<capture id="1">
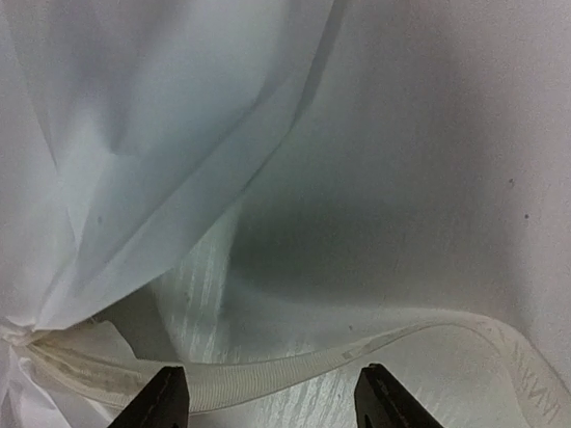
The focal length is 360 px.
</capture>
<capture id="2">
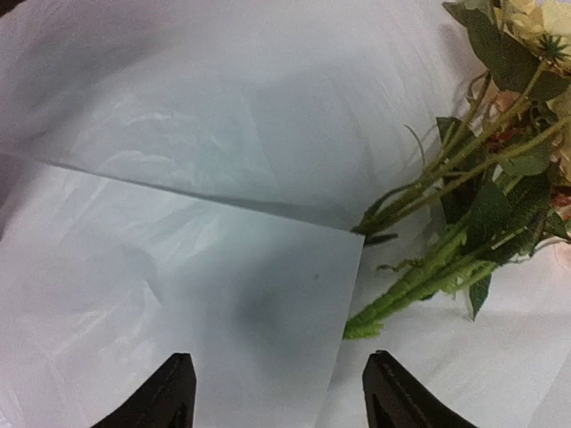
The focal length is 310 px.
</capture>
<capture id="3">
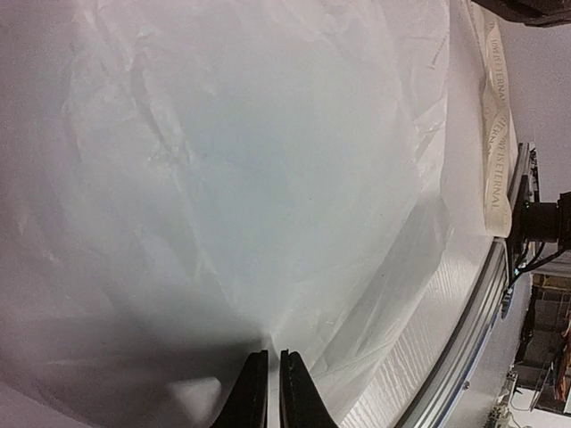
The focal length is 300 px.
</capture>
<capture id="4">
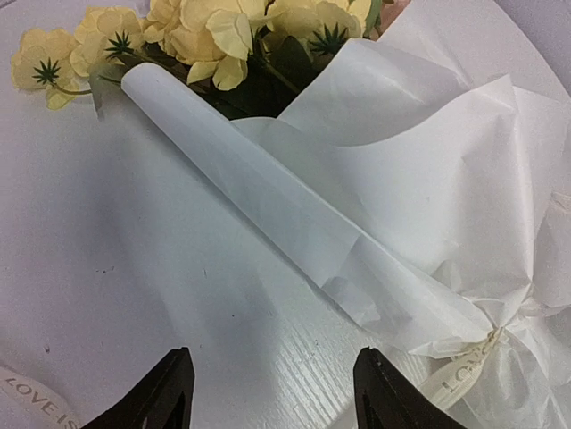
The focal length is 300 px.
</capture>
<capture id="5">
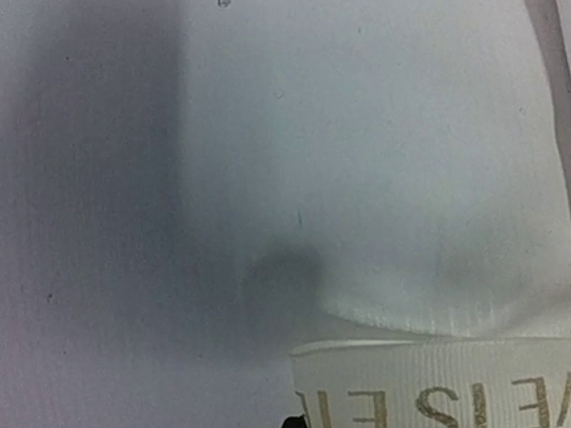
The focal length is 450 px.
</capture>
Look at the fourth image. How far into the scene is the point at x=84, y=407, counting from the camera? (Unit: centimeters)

approximately 12.3 cm

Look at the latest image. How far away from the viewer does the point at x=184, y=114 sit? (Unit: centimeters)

approximately 10.9 cm

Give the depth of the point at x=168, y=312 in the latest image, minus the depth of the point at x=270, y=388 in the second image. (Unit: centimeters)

-2.1 cm

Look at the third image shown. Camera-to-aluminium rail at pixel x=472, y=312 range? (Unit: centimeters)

approximately 26.1 cm

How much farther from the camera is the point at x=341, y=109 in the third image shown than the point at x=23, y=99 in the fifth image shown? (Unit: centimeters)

3.7 cm

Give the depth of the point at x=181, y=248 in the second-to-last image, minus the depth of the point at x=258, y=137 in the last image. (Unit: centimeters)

5.2 cm

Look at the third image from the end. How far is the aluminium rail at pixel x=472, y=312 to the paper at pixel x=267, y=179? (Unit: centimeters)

approximately 28.1 cm

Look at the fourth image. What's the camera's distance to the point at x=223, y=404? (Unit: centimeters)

approximately 14.1 cm

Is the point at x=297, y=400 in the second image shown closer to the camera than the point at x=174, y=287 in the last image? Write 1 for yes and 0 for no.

0

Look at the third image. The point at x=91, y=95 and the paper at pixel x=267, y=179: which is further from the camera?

the paper at pixel x=267, y=179

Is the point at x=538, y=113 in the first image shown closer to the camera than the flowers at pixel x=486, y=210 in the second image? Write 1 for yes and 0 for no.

1

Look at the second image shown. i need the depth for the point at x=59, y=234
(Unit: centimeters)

approximately 11.0 cm

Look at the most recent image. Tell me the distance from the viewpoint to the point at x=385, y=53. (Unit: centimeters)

approximately 11.7 cm

